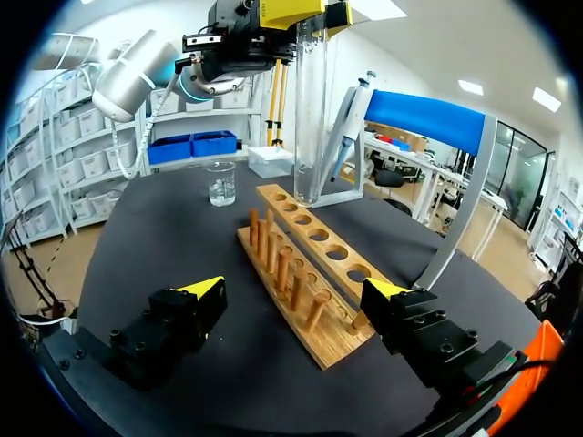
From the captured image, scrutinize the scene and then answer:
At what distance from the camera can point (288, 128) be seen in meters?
2.429

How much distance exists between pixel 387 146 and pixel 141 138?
7.631ft

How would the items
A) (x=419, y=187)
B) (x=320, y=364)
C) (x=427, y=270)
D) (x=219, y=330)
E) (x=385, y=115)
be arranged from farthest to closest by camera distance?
(x=419, y=187)
(x=385, y=115)
(x=427, y=270)
(x=219, y=330)
(x=320, y=364)

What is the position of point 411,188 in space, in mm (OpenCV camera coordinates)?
(2104, -431, 3019)

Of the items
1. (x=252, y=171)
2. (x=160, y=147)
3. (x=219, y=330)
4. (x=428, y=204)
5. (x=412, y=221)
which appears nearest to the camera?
(x=219, y=330)

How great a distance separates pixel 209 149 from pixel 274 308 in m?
1.650

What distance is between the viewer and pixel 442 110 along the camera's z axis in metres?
0.188

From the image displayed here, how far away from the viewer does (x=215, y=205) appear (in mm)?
389

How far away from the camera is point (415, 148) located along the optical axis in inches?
108.10

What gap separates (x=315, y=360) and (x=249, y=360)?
0.066m

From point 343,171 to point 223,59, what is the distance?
2.234m

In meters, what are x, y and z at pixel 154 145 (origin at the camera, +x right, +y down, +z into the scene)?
(-1.376, -0.659, 1.420)

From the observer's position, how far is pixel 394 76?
9.330 feet

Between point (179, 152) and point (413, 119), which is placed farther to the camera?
point (179, 152)

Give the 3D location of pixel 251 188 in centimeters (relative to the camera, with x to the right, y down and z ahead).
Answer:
(-11.1, -6.3, 48.3)

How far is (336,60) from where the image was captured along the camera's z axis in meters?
2.199

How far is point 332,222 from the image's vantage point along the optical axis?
375mm

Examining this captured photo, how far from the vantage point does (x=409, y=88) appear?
10.537 ft

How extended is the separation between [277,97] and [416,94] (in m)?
3.892

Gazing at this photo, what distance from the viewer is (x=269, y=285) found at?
0.216 m

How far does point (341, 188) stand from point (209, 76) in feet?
1.457

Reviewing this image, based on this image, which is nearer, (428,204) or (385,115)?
(385,115)
